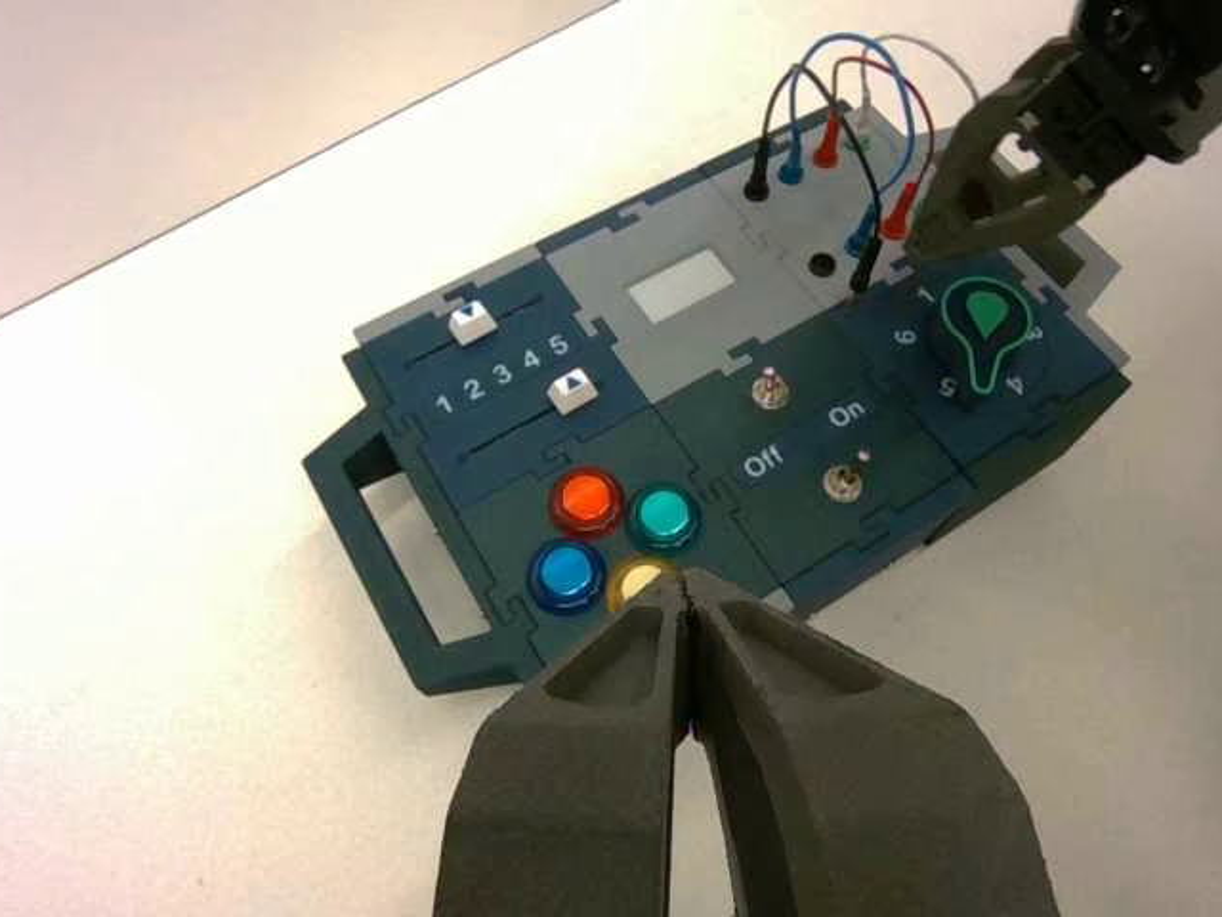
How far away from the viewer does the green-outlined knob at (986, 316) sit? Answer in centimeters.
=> 37.2 centimeters
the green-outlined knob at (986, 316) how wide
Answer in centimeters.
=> 3.8 centimeters
